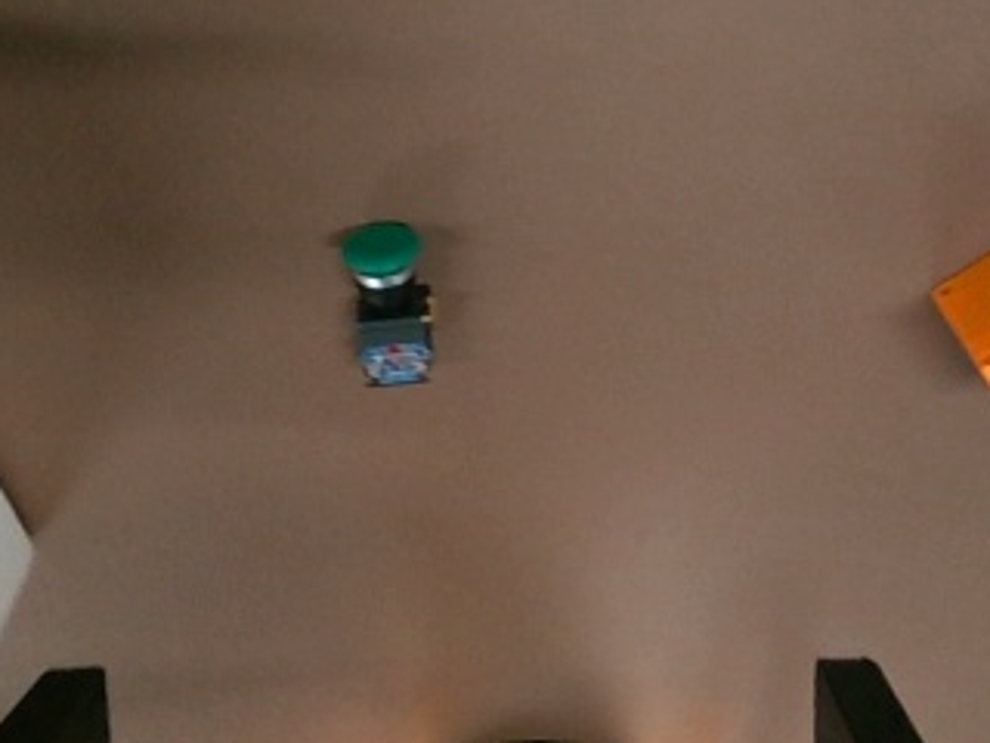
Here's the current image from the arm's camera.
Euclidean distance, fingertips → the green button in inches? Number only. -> 17
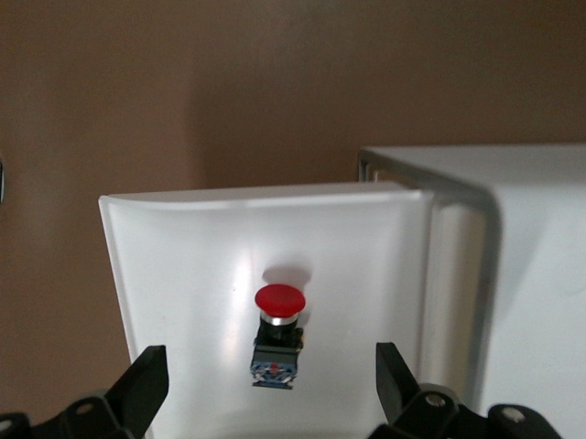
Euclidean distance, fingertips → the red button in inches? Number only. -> 4
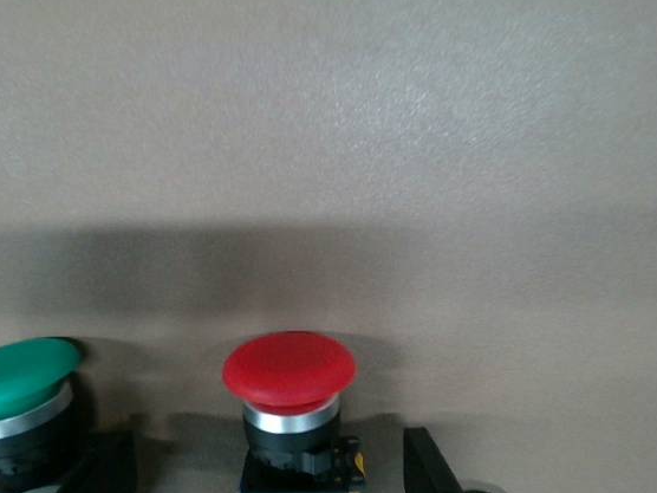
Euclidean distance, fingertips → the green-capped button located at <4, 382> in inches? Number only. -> 3
